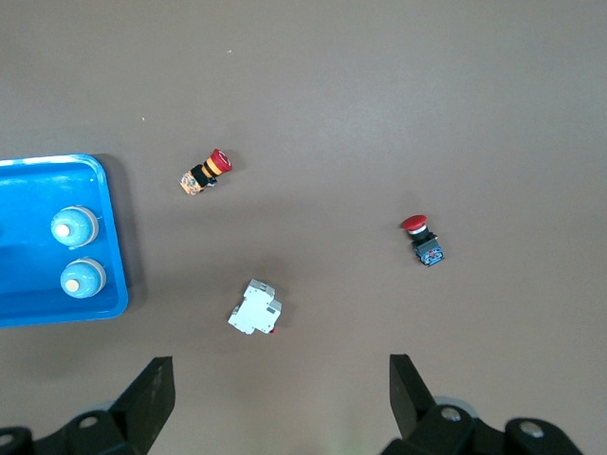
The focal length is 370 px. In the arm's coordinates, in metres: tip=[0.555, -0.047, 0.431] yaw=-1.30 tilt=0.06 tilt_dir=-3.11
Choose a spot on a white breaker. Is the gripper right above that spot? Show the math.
White breaker: at (258, 312)
Spot straight below the gripper: (300, 218)
Gap right in the image ≈ -0.069 m
Gap up in the image ≈ -0.146 m
Image right, in the arm's axes = (cos(yaw), sin(yaw)) = (cos(-1.30), sin(-1.30)) = (0.267, -0.964)
Image up, in the arm's axes = (-sin(yaw), cos(yaw)) = (0.964, 0.267)
Move = gap right × image right + gap up × image up = -0.069 × (0.267, -0.964) + (-0.146) × (0.964, 0.267) = (-0.159, 0.028) m
New position = tip + move = (0.555, -0.047) + (-0.159, 0.028) = (0.396, -0.019) m
Length of the move = √((-0.159)² + 0.028²) = 0.161 m
Lined up (within 0.02 m)? 0.161 ≥ 0.02, so no
